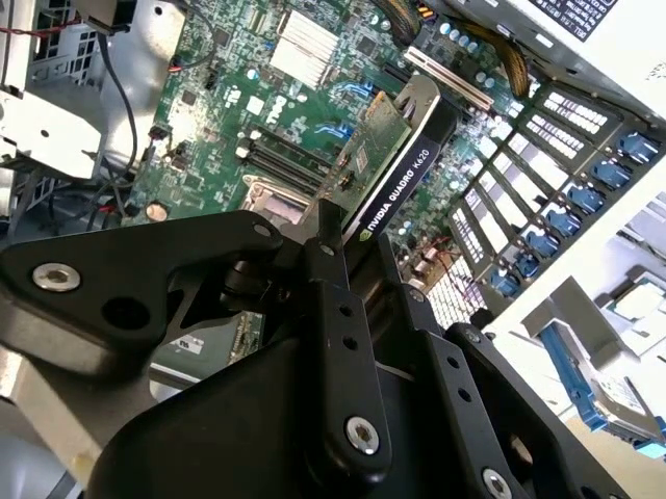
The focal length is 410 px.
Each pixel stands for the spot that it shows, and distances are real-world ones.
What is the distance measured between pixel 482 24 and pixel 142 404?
33.4cm

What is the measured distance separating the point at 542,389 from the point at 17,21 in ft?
2.282

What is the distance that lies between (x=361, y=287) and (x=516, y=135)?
0.962ft

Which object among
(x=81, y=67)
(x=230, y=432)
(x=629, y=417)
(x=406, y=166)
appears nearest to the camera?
(x=230, y=432)

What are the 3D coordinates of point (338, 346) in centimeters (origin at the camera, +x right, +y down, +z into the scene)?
(0.1, 1.8, 7.7)

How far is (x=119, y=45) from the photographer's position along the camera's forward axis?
0.343m

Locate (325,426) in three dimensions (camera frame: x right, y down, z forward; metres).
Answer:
(-0.001, 0.026, 0.061)

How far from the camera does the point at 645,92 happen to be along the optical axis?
21.0 cm

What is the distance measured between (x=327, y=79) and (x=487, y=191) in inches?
6.72

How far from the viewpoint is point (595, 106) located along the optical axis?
11.02 inches

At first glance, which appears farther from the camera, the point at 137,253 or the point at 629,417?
the point at 629,417

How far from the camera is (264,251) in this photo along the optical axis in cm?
10.2

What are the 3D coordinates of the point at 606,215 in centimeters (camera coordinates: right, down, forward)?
(16.5, -2.0, 24.5)

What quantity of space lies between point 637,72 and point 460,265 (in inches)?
8.41

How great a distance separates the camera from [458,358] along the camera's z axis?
0.093m

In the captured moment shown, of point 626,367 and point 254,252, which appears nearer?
point 254,252

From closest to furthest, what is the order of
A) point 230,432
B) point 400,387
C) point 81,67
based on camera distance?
point 230,432 → point 400,387 → point 81,67

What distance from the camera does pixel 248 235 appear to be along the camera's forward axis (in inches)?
4.06

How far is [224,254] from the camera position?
0.306 feet

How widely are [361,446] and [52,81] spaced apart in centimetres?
35.6

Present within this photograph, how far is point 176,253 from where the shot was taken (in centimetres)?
8.5

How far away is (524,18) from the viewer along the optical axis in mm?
201

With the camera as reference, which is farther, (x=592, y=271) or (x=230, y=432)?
(x=592, y=271)
